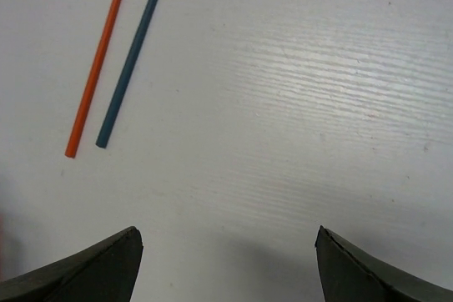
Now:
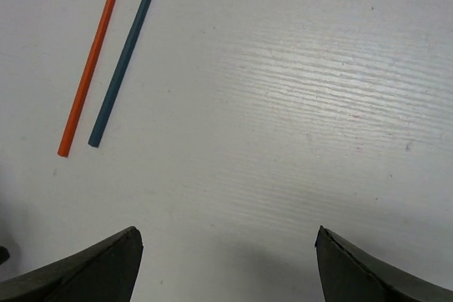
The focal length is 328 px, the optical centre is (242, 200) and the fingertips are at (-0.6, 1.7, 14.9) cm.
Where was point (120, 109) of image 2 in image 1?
[128, 109]
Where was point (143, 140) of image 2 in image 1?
[152, 141]
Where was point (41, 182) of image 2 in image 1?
[48, 183]
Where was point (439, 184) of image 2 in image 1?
out of view
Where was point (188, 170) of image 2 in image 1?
[197, 171]
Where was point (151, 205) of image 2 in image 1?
[159, 207]
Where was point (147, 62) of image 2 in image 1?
[155, 60]
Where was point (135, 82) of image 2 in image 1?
[143, 82]
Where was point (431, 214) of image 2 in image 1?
[449, 216]
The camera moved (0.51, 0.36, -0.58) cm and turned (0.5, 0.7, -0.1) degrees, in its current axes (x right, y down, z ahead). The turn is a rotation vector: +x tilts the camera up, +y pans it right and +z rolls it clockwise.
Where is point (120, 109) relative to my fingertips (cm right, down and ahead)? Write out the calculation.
In image 1: (128, 109)
Lens distortion: small
Corrected for the turn = (128, 109) rotated by (-0.5, -0.7, 0.1) degrees = (124, 111)
Shift in x = 124 - 120 = 4 px, too small to triangulate
Estimated depth: about 27.3 cm
Right of the camera = (x - centre x) * depth / focal length = (120 - 242) * 27.3 / 328 = -10.2 cm
Down from the camera = (y - centre y) * depth / focal length = (109 - 200) * 27.3 / 328 = -7.6 cm
Offset = (right, down, depth) - fingertips = (-10.2, -7.6, 27.3) - (-0.6, 1.7, 14.9) = (-9.6, -9.3, 12.4) cm
If I closed now, would that point be between the fingertips? no
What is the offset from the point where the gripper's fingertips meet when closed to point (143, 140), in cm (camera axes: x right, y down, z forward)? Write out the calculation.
In image 1: (152, 141)
Lens distortion: small
Corrected for the turn = (152, 141) rotated by (-0.5, -0.7, 0.1) degrees = (148, 144)
Shift in x = 148 - 143 = 5 px, too small to triangulate
Estimated depth: about 27.0 cm
Right of the camera = (x - centre x) * depth / focal length = (143 - 242) * 27.0 / 328 = -8.1 cm
Down from the camera = (y - centre y) * depth / focal length = (140 - 200) * 27.0 / 328 = -4.9 cm
Offset = (right, down, depth) - fingertips = (-8.1, -4.9, 27.0) - (-0.6, 1.7, 14.9) = (-7.5, -6.6, 12.1) cm
If I closed now, would that point be between the fingertips? no
